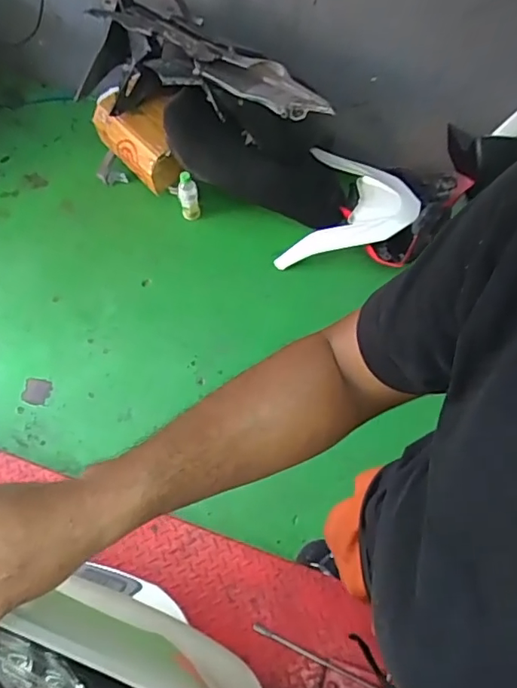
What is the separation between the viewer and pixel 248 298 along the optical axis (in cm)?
167.1

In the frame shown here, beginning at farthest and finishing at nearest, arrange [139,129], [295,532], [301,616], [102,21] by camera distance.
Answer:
[139,129], [102,21], [295,532], [301,616]

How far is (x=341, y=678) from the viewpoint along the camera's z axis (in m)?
1.10

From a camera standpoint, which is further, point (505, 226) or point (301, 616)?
point (301, 616)

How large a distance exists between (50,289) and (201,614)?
1.04 m

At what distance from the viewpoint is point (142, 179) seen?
67.49 inches

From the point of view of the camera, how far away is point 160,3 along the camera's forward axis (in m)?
1.36

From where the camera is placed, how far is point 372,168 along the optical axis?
1620 millimetres

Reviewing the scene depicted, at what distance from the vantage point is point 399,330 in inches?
13.69

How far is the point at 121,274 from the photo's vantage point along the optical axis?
63.96 inches

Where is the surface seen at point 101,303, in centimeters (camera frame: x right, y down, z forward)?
(-47.9, -12.3, 160.3)

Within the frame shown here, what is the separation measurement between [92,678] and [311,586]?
0.88 m

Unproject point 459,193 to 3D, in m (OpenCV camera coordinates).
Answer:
(0.593, -0.444, 1.553)

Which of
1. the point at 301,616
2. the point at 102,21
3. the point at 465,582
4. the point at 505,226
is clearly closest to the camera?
the point at 505,226

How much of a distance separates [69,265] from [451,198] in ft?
3.88

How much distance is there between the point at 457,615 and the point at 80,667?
26.1 centimetres

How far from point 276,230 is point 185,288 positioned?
0.34 meters

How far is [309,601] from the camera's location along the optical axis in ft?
3.80

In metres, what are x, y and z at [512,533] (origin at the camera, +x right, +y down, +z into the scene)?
(0.134, 0.100, 0.278)

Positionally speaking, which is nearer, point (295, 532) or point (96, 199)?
point (295, 532)

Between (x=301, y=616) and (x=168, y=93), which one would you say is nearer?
(x=301, y=616)

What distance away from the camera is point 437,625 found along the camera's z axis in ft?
1.12

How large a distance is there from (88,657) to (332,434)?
24.0cm
